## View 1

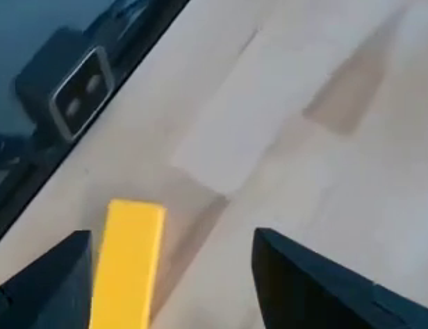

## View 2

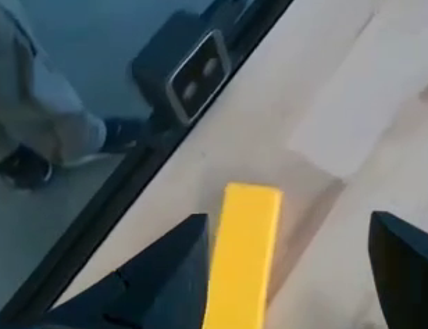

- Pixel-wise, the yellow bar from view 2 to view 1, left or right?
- Left
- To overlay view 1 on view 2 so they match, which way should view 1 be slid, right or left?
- Right
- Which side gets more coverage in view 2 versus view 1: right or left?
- Left
